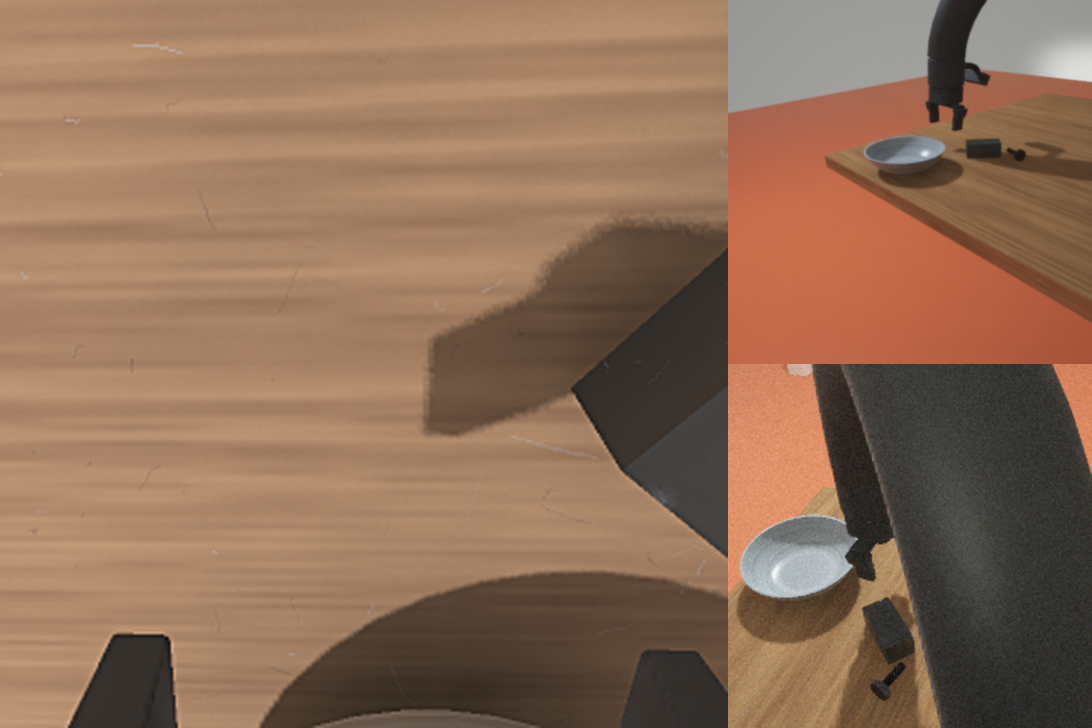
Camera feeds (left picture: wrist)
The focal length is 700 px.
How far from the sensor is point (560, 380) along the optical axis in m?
0.144

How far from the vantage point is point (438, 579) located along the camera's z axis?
0.545 ft

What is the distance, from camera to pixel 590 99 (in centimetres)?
12.2

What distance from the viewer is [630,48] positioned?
118 millimetres

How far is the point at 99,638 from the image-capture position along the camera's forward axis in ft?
0.567

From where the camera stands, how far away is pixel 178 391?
14.3cm

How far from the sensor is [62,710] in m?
0.184

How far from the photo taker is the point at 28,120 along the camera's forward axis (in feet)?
0.394

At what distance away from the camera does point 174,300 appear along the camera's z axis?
13.5cm
